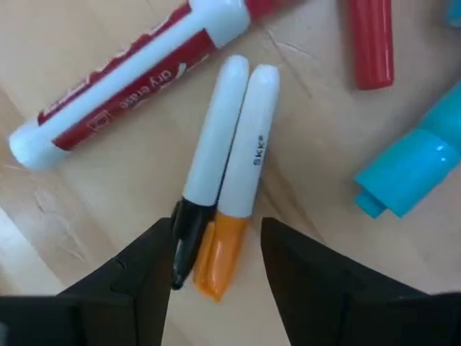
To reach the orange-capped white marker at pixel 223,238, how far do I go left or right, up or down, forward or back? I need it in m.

right 0.002 m, down 0.003 m and back 0.002 m

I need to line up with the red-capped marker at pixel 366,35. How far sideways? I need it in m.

right 0.041 m

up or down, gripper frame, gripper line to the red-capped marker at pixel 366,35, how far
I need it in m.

up 0.062 m

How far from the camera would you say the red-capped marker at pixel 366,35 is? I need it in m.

0.089 m

